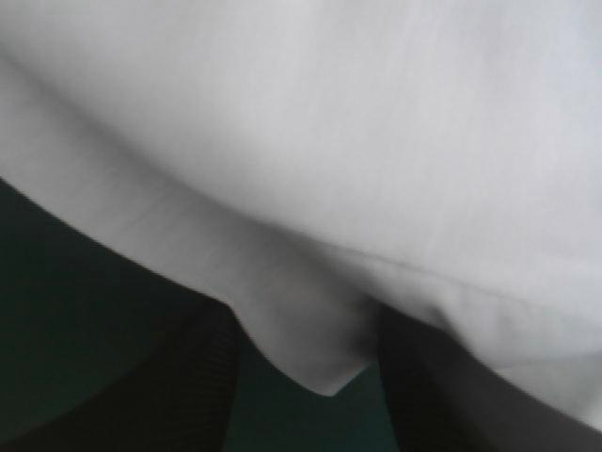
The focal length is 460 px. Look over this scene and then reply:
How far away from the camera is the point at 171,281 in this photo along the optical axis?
117mm

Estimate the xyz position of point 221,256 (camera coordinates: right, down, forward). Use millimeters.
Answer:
(-19, 13, 113)

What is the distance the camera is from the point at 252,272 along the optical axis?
115 mm

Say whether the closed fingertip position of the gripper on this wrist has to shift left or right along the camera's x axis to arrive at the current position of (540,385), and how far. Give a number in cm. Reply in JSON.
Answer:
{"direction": "right", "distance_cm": 6.1}

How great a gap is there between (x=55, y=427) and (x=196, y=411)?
2.4cm

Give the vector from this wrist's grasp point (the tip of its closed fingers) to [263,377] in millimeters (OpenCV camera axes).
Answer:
(-11, 14, 3)

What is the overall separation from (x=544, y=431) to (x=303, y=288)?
2.48 inches

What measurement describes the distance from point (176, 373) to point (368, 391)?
64 millimetres

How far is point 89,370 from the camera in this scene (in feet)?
0.404

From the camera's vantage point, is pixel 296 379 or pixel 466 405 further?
pixel 296 379

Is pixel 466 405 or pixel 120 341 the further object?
pixel 120 341

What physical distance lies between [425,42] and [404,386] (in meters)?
0.074

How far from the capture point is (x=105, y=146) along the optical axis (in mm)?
106

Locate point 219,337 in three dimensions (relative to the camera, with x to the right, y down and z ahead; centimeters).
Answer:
(-1.7, 2.9, 9.9)

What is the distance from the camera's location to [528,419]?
0.066m

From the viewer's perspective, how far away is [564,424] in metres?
0.065

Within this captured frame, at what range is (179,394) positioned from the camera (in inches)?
2.95

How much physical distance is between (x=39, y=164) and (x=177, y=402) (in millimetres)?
66

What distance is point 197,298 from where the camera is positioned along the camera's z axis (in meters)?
0.118

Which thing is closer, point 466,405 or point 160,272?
point 466,405

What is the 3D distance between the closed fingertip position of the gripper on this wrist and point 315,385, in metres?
0.017

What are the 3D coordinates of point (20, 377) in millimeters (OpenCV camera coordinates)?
(-74, 46, 123)

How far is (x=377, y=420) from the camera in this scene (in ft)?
0.423
